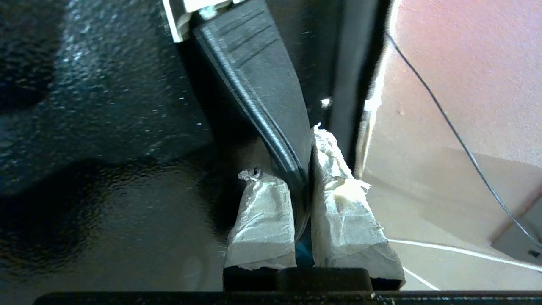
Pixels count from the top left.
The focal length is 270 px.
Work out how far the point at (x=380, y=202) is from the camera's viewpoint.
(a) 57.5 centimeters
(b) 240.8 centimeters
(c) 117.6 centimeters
a
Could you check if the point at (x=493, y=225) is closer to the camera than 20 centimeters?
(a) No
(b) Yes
a
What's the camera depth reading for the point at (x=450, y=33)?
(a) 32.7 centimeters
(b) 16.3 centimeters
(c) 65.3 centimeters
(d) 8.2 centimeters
a
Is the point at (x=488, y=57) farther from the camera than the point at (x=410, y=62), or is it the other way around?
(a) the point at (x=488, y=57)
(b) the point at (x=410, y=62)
b
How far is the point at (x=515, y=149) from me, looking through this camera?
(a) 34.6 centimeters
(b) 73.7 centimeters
a
